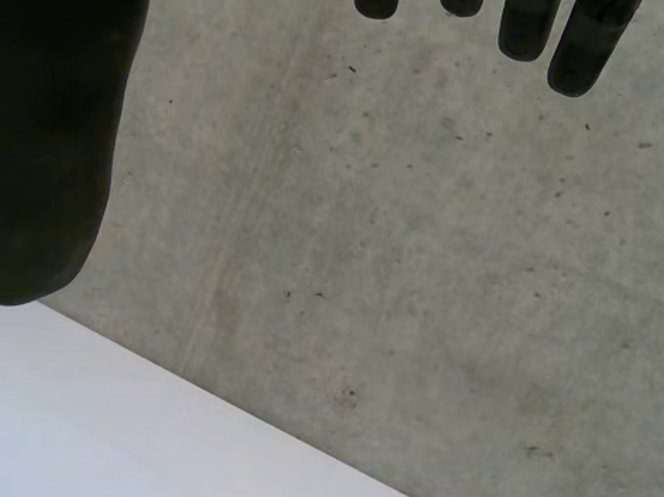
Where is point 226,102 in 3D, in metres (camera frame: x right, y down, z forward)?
(-0.130, -0.181, 0.680)

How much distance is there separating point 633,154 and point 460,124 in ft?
0.585

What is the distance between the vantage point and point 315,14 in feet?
2.102

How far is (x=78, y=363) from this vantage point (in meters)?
0.651

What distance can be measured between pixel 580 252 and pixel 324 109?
1.060 feet

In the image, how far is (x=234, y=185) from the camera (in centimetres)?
68.2

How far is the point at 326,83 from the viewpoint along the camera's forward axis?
64.1 centimetres

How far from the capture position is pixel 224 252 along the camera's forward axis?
2.262 feet

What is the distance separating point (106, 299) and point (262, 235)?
23.9 centimetres

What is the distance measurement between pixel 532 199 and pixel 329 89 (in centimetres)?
26.1

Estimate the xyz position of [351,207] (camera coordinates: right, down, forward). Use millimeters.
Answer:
(23, -48, 638)

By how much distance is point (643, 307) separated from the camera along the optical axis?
0.551 meters

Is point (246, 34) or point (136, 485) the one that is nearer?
point (136, 485)

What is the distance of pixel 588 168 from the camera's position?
55.9 centimetres

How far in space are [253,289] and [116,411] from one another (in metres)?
0.196

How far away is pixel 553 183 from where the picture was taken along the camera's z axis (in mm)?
571

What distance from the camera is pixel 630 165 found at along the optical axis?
0.547 meters

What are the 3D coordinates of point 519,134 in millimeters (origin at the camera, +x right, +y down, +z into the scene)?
(200, -122, 578)

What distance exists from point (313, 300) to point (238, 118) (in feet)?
0.783
